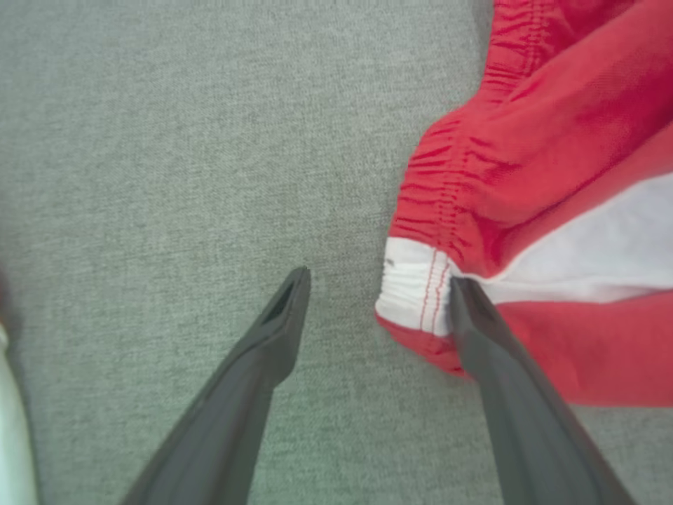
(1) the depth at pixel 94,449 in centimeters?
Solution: 11 centimetres
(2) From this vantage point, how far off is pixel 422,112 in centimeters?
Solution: 13 centimetres
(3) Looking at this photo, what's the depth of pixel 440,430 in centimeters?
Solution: 10 centimetres
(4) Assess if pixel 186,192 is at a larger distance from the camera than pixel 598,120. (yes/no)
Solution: yes
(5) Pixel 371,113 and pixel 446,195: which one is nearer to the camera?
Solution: pixel 446,195
